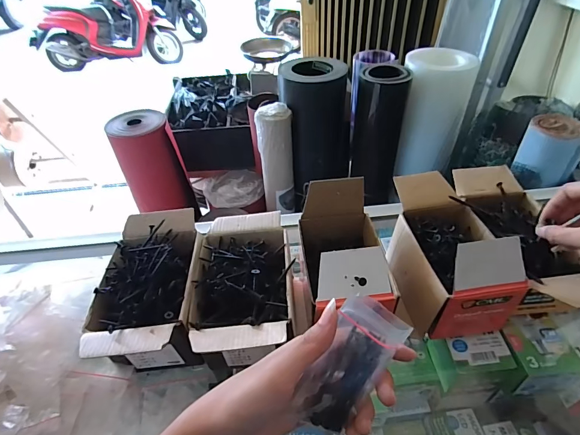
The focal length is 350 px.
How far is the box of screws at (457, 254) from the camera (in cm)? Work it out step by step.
Opposite edges: (437, 171), (437, 339)
Physical size ~ 18.8 cm
Size in the image = 339 - 171 = 168 px
Depth = focal length * physical size / size in the image = 350 * 18.8 / 168 = 39.2 cm
